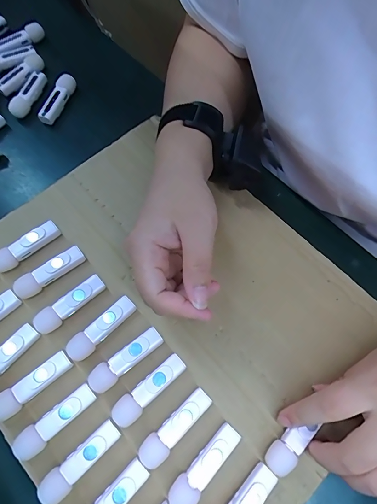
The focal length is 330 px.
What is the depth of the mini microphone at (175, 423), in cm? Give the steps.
Opposite edges: (141, 463), (208, 396)
Physical span parallel to the image plane ~ 7.2 cm
Span in the image = sqrt((208 - 141)**2 + (463 - 396)**2) = 95 px
Depth = focal length * physical span / span in the image = 330 * 7.2 / 95 = 25.0 cm
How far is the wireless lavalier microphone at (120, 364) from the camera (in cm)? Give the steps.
Opposite edges: (90, 387), (158, 333)
Physical span parallel to the image plane ~ 7.1 cm
Span in the image = sqrt((158 - 90)**2 + (387 - 333)**2) = 87 px
Depth = focal length * physical span / span in the image = 330 * 7.1 / 87 = 26.9 cm
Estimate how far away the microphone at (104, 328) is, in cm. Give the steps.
Opposite edges: (69, 357), (129, 298)
Physical span parallel to the image plane ~ 7.1 cm
Span in the image = sqrt((129 - 69)**2 + (357 - 298)**2) = 84 px
Depth = focal length * physical span / span in the image = 330 * 7.1 / 84 = 27.9 cm
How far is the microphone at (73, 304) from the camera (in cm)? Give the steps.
Opposite edges: (35, 329), (103, 282)
Physical span parallel to the image plane ~ 7.1 cm
Span in the image = sqrt((103 - 35)**2 + (329 - 282)**2) = 83 px
Depth = focal length * physical span / span in the image = 330 * 7.1 / 83 = 28.2 cm
